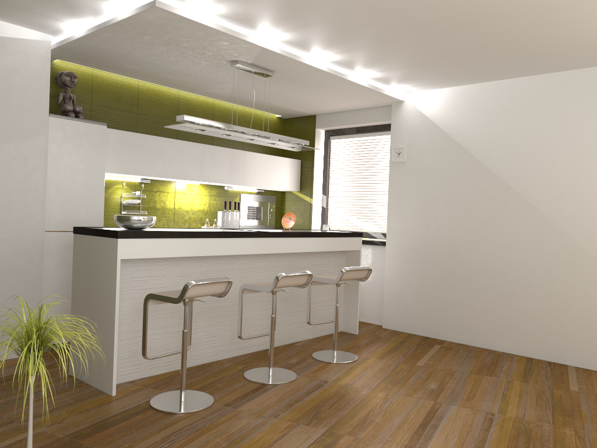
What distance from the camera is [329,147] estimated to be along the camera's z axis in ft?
23.3

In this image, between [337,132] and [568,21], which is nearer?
[568,21]

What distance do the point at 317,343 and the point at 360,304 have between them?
138 cm

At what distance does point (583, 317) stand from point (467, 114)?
2.30 meters

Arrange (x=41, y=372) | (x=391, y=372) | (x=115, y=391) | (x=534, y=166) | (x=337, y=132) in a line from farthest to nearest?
(x=337, y=132)
(x=534, y=166)
(x=391, y=372)
(x=115, y=391)
(x=41, y=372)

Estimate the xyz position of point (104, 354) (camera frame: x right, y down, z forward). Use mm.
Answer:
(-1358, 913, 3622)

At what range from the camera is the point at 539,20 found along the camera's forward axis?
3705 millimetres

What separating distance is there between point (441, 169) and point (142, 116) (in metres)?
3.33

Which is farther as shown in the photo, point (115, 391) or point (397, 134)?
point (397, 134)

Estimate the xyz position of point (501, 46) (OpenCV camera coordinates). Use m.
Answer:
(1.68, -1.47, 4.29)

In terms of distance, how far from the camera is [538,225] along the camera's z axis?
197 inches

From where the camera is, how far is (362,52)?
4582mm

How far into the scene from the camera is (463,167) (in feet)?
18.1

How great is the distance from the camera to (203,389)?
3.75 m

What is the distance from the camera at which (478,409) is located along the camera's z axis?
3.57 metres

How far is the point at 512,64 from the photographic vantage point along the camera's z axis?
15.5 ft

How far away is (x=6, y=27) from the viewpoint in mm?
4181

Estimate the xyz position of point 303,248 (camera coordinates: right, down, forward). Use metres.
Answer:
(0.05, 0.24, 4.99)

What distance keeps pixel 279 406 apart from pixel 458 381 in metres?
1.58

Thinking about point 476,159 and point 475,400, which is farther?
point 476,159

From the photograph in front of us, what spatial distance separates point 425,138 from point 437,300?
5.92 ft

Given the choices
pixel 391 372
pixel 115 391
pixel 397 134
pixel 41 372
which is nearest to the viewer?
pixel 41 372

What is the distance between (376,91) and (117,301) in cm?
354
